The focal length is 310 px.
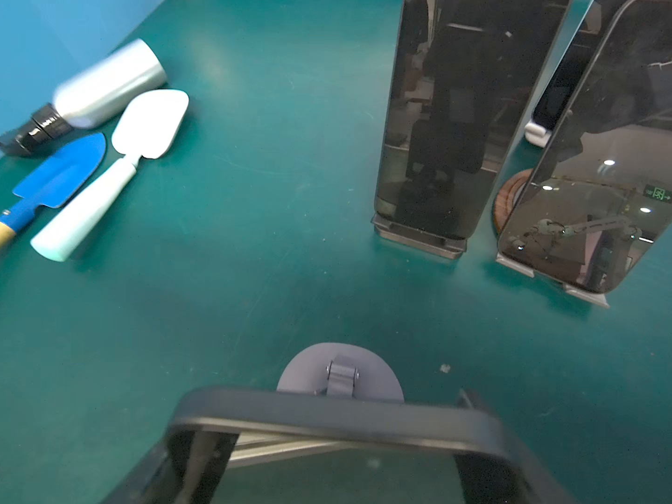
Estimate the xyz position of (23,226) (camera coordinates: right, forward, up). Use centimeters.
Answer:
(-29.7, 28.7, 2.3)

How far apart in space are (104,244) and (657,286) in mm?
433

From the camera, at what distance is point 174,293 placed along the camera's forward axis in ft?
0.819

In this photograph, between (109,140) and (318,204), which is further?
(109,140)

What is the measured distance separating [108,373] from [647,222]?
35.7 cm

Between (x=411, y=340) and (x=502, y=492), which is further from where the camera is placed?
(x=411, y=340)

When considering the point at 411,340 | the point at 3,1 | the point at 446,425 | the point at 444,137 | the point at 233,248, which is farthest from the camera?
the point at 3,1

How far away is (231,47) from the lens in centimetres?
40.1

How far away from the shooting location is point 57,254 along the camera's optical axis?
0.808ft

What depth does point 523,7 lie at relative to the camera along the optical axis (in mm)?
138

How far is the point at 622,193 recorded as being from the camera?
0.182m

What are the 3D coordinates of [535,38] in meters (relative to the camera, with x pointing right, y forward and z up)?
(0.093, 0.144, 0.093)

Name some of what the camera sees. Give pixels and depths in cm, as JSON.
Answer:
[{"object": "dark phone", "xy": [457, 133], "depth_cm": 18.4}, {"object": "grey stand", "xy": [339, 368], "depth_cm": 20.9}]

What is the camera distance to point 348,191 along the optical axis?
282 millimetres

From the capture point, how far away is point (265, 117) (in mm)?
334

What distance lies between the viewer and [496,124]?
0.571ft

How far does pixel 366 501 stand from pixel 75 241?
28.4 cm

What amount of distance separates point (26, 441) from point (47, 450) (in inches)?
0.69
